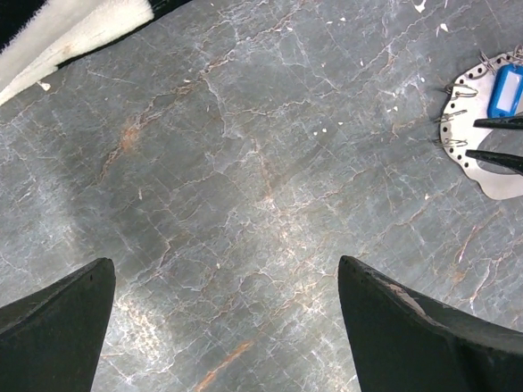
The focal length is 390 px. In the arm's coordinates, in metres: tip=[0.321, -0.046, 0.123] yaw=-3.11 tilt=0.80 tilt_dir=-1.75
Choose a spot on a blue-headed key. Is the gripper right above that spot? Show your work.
Blue-headed key: at (508, 90)
Where the gripper would land: (189, 226)
Gap right in the picture ~ 0.252 m
Gap up in the picture ~ 0.100 m
Picture right, in the arm's axes = (cos(yaw), sin(yaw)) = (cos(-3.11), sin(-3.11)) = (-1.000, -0.032)
Picture up, in the arm's axes = (-sin(yaw), cos(yaw)) = (0.032, -1.000)
Move = gap right * picture right + gap up * picture up = 0.252 * (-1.000, -0.032) + 0.100 * (0.032, -1.000) = (-0.249, -0.108) m
Goal = tip + move = (0.321, -0.046) + (-0.249, -0.108) = (0.072, -0.154) m
Distance to move = sqrt((-0.249)**2 + (-0.108)**2) = 0.271 m
Lined up (within 0.02 m)? 0.271 >= 0.02, so no
